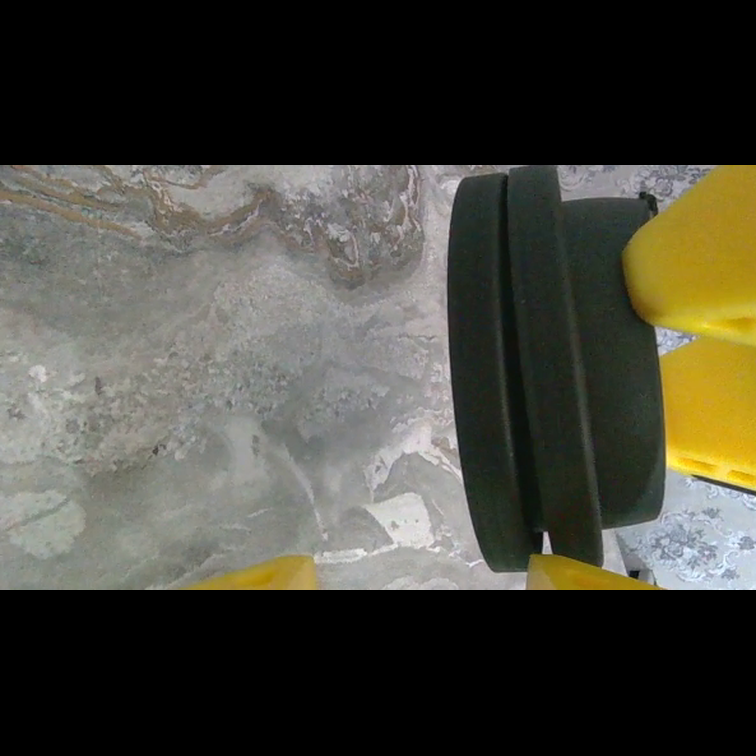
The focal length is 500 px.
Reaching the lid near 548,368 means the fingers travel 21 millimeters to the right, 39 millimeters up and 9 millimeters forward.
